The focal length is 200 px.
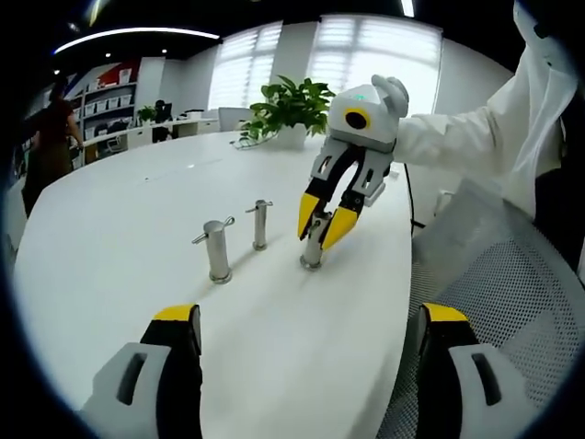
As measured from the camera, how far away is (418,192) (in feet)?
6.451

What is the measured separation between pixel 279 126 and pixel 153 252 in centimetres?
70.0

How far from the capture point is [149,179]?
391 millimetres

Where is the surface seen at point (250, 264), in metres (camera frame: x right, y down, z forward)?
(-0.049, 0.052, 0.221)

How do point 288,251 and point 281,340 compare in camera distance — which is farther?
point 288,251

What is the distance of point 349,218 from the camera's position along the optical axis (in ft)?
0.619

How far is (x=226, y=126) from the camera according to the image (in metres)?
1.513

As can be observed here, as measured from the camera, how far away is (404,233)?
1.117ft

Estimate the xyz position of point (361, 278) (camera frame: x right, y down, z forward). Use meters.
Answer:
(0.084, 0.073, 0.224)

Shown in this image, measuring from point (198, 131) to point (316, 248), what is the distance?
3.166 m

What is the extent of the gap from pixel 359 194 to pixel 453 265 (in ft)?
0.627

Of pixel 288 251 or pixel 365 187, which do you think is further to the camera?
pixel 288 251

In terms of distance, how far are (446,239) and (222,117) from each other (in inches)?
69.13

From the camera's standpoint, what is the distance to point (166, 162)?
51.9cm

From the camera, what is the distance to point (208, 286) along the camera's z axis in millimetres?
182

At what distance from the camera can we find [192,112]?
288.1cm

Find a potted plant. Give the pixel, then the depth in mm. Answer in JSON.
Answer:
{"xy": [280, 104], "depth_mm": 765}

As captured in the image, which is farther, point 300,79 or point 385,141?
point 300,79
